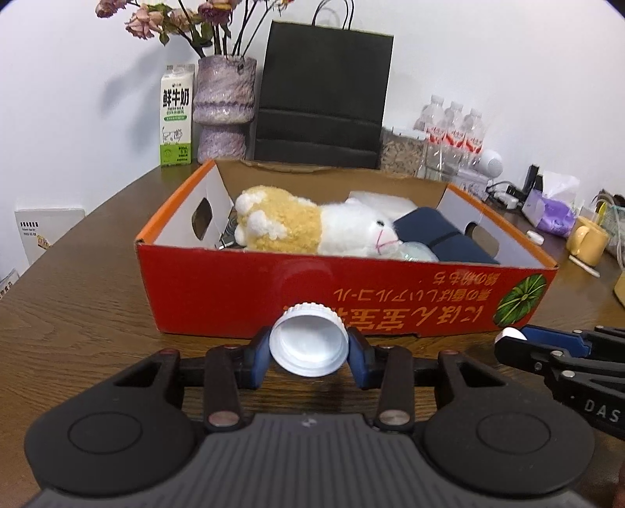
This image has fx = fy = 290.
Q1. From where the camera stands, is point (174, 177) or point (524, 393) closer?
A1. Looks like point (524, 393).

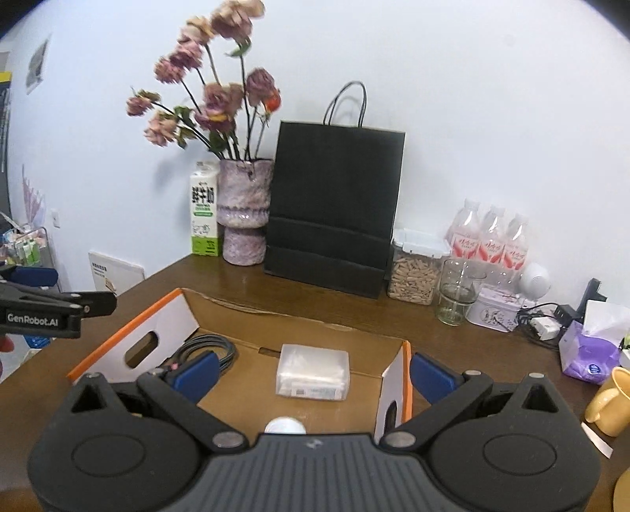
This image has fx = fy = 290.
Q2. From where the camera stands, is point (255, 74) or point (229, 150) closer?
A2. Looks like point (255, 74).

